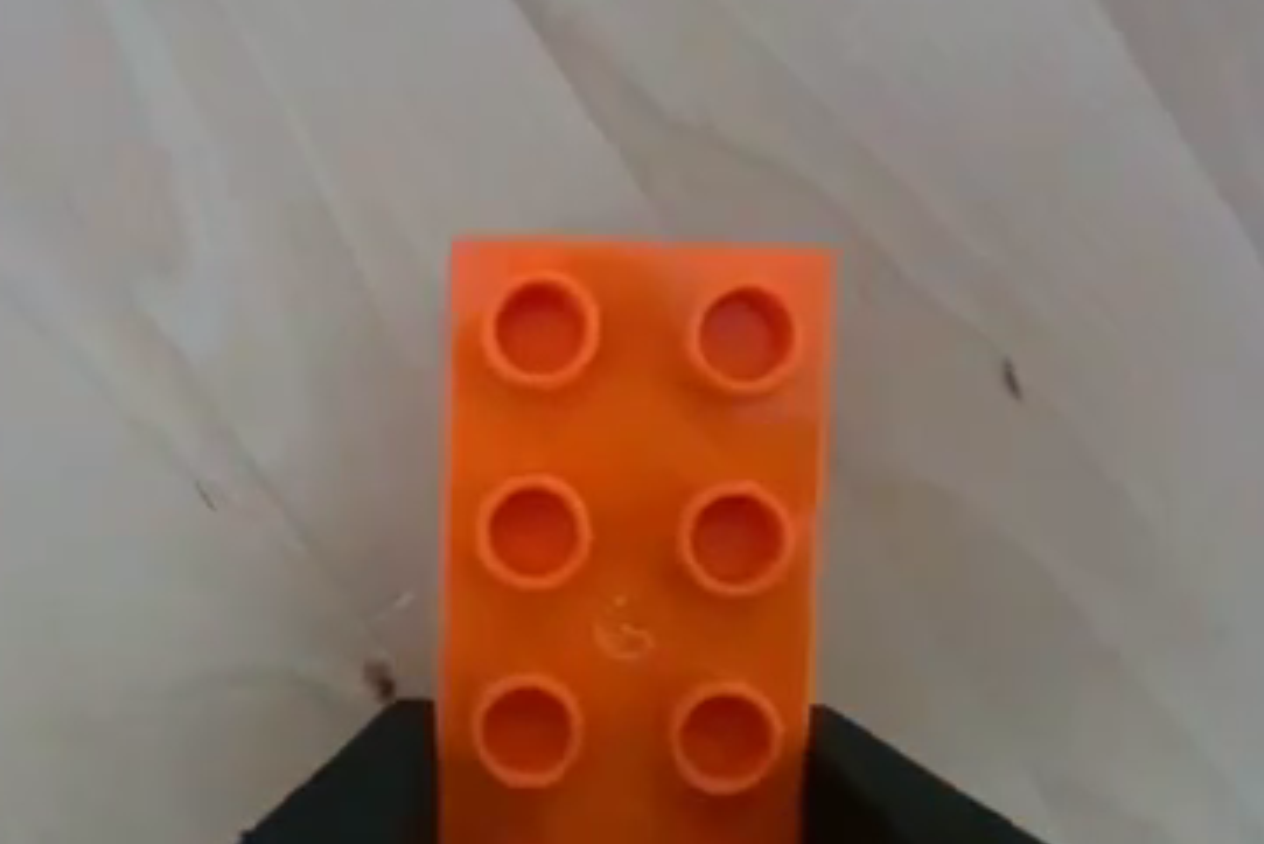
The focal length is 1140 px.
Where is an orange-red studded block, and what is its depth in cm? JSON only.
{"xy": [635, 432], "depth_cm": 9.5}
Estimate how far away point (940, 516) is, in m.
0.130
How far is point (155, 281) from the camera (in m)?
0.132
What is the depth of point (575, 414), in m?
0.096
